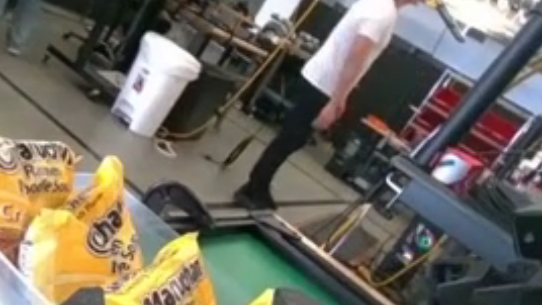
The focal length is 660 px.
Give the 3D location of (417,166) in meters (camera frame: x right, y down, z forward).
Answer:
(0.261, 0.029, 1.296)

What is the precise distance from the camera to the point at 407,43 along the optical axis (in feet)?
17.834

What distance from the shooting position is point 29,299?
1.005 ft

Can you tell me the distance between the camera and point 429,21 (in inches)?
211.65

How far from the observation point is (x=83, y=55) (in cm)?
520.0

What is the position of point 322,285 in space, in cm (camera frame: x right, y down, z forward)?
(6.0, 16.6, 83.0)

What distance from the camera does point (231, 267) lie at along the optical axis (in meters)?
0.697

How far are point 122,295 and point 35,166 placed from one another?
0.106 m

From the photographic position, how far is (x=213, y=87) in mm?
5162

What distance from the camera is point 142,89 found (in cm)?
483.6

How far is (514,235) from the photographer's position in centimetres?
62.4

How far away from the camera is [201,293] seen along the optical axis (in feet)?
1.250

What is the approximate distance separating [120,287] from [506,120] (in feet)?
16.174

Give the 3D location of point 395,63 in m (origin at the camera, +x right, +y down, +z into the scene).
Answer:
(0.922, -0.679, 5.468)

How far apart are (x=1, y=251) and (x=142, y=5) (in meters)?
4.992
